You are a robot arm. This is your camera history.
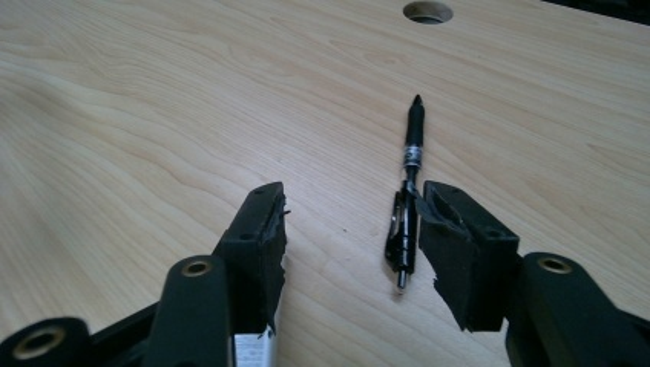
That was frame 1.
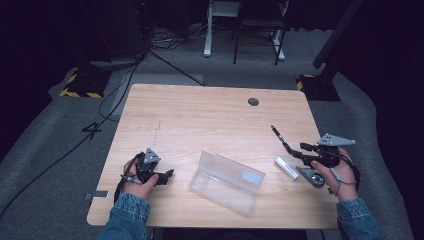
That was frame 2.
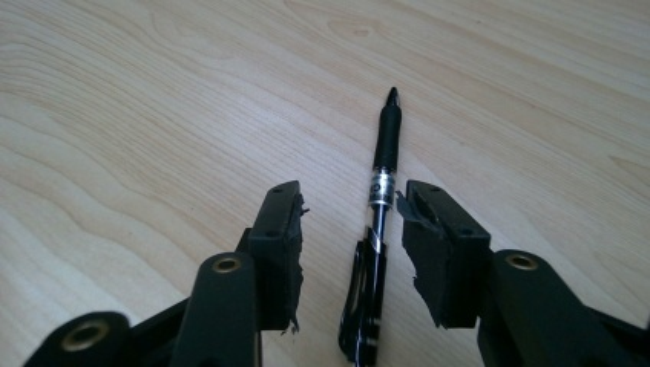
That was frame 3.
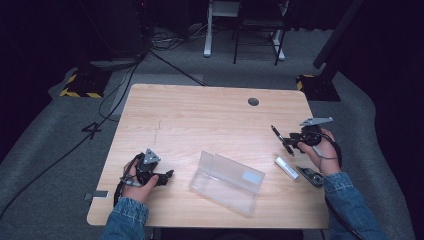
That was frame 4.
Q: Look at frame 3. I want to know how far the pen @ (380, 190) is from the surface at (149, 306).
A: 115 mm.
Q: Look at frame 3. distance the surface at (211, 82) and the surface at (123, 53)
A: 67 mm.
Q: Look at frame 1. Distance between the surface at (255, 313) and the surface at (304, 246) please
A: 105 mm.
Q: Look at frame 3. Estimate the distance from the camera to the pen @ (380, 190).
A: 155 mm.
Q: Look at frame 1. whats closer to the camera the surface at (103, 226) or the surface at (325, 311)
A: The surface at (325, 311).
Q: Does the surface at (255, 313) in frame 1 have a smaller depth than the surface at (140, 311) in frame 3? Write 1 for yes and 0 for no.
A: 1
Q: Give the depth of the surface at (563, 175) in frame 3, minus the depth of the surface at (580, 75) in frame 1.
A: -99 mm.
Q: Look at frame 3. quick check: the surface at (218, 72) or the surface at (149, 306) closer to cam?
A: The surface at (149, 306).
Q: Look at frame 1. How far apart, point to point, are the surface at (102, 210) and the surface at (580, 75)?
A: 362 mm.
